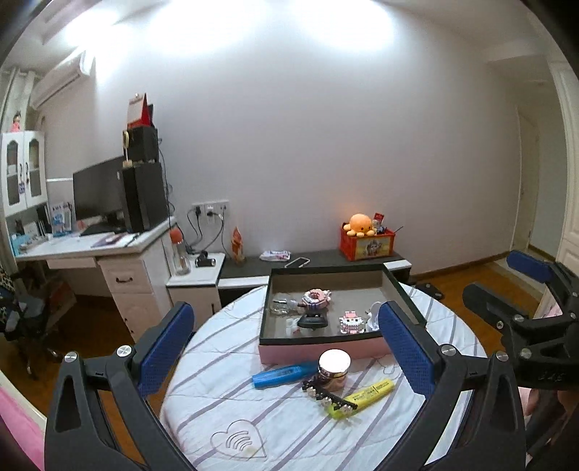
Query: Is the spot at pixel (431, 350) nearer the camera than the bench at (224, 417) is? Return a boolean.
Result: true
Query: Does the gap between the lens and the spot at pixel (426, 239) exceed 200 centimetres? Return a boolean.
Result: false
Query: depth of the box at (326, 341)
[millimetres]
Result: about 298 millimetres
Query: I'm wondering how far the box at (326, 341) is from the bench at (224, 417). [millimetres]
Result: about 183 millimetres
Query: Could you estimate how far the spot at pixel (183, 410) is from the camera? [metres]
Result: about 0.217 metres
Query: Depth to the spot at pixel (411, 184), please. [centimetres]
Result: about 143.2 centimetres
